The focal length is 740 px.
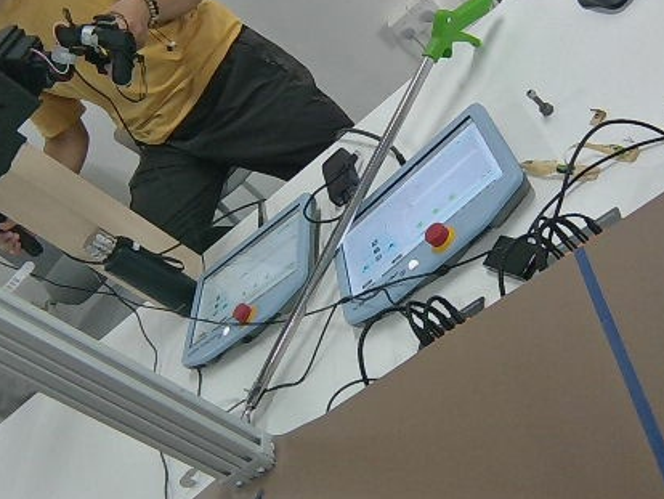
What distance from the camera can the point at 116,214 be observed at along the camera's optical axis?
1.414 m

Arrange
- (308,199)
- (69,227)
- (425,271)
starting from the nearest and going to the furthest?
1. (425,271)
2. (308,199)
3. (69,227)

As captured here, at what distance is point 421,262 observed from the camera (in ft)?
2.968

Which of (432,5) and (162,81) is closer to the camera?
(162,81)

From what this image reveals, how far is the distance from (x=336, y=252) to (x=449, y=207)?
210 millimetres

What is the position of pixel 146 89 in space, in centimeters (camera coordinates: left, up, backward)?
(40.9, 35.5, -165.3)

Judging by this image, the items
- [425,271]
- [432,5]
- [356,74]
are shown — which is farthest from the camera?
[356,74]

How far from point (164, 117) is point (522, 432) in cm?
132.3

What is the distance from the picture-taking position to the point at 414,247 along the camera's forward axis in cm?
93.6

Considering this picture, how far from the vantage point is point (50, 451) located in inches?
60.26

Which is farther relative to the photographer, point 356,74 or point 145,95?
point 356,74

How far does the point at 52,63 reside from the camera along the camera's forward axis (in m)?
1.214

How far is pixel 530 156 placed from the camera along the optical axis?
0.908 m

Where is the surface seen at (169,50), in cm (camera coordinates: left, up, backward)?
(35.7, 43.7, -163.3)

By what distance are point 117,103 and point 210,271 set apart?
0.556 meters

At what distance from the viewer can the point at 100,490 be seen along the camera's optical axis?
127.9 cm

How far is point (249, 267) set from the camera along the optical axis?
4.144ft

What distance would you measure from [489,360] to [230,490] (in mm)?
338

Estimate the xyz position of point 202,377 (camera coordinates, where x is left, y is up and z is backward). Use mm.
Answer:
(208, -207, -1233)

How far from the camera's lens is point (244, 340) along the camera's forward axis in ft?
3.874

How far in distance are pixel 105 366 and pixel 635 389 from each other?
441 mm

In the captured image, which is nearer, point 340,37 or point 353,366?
point 353,366

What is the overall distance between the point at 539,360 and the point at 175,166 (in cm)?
128.6
